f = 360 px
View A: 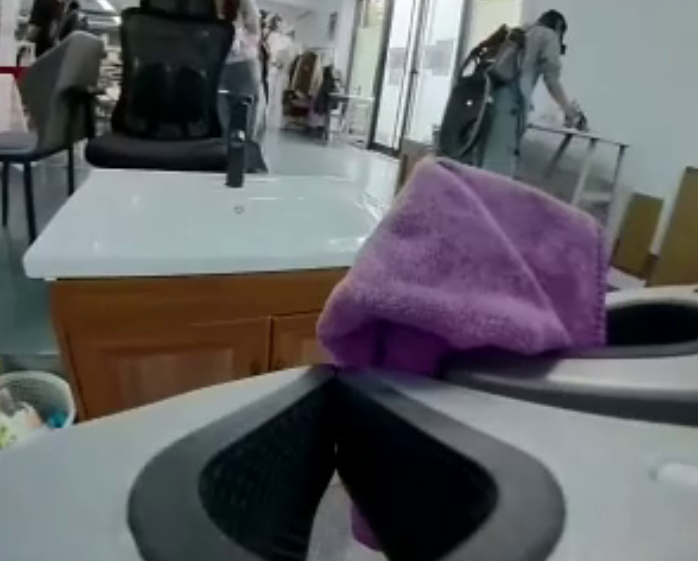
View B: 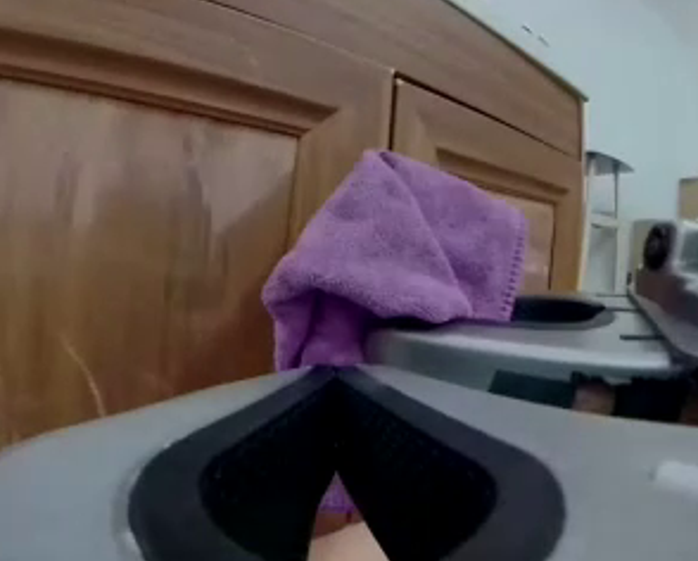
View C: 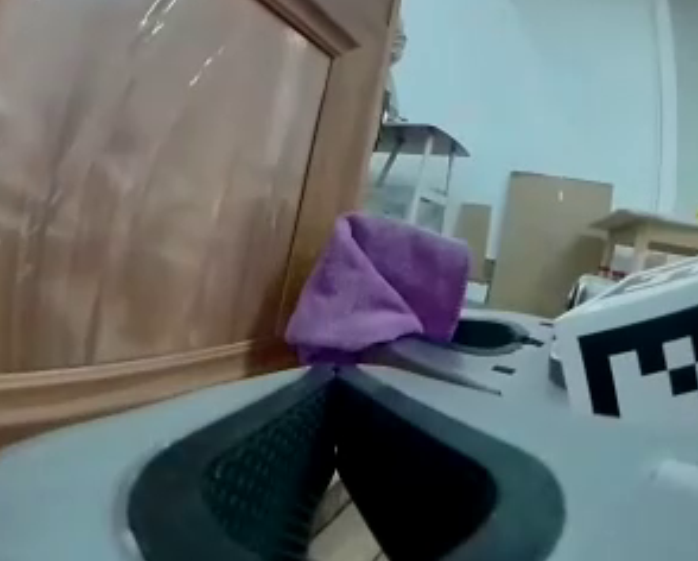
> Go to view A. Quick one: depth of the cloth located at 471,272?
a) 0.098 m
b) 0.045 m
a
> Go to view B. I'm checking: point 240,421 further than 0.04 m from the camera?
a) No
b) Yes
b
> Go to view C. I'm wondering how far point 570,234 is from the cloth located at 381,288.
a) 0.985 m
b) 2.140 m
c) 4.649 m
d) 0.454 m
b
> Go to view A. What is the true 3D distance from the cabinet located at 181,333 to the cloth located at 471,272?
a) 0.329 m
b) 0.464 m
b
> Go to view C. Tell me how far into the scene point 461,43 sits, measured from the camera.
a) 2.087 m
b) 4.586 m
a
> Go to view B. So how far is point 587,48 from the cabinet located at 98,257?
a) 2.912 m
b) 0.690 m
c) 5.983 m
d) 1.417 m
a
